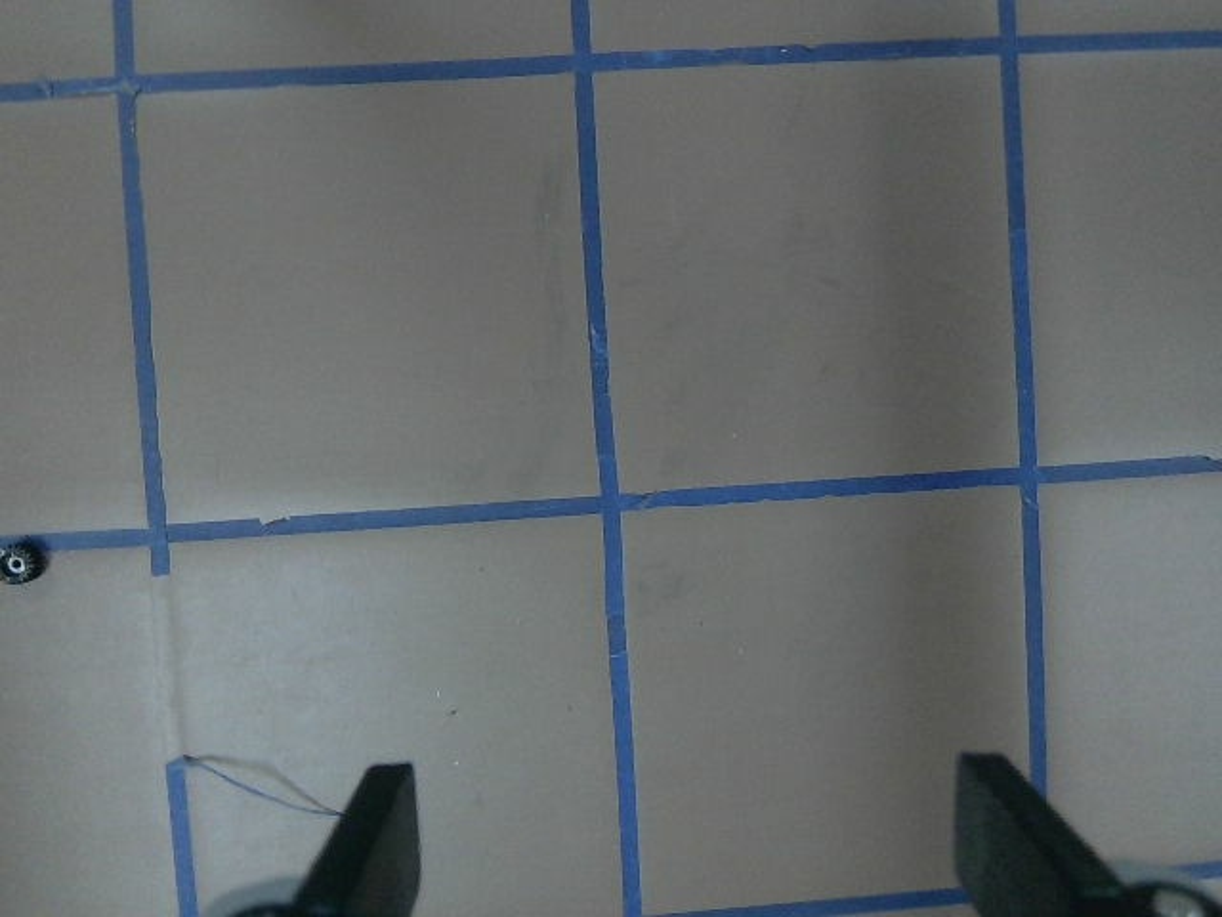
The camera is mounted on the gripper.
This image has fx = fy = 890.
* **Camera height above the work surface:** 19.2 in
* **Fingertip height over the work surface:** 13.1 in
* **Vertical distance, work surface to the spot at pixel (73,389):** 0.0 in
